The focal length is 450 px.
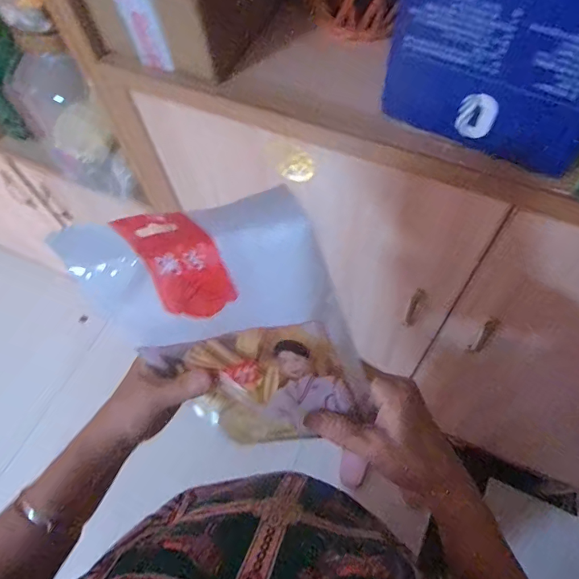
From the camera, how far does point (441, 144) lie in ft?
1.432

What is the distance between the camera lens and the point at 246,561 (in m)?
0.305

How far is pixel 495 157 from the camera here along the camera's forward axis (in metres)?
0.412

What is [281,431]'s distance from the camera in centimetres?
36.5

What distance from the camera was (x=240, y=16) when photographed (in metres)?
0.462

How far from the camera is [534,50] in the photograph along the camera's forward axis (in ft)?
1.062

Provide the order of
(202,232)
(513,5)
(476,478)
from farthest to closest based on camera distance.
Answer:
(476,478) → (513,5) → (202,232)

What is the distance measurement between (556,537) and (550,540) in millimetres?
17

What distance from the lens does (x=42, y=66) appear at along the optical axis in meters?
0.628

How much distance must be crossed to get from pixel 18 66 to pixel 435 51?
23.29 inches

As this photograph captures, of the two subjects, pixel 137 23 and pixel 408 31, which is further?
pixel 137 23

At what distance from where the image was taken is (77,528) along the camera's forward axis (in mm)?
386

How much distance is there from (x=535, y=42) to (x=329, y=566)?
1.267ft

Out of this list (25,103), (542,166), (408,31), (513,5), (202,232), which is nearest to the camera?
(202,232)

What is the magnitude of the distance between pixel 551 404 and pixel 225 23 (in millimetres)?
1037

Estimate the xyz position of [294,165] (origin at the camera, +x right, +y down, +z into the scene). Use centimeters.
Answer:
(0.6, -14.5, 52.9)

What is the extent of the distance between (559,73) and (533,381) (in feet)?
2.993

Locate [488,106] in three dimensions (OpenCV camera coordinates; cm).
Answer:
(16.6, -15.2, 37.7)

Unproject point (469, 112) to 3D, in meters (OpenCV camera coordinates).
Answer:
(0.155, -0.152, 0.389)

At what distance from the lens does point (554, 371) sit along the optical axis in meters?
1.038

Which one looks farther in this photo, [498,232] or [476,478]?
[476,478]

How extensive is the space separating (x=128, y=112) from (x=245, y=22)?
0.210m

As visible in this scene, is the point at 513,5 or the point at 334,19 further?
the point at 334,19
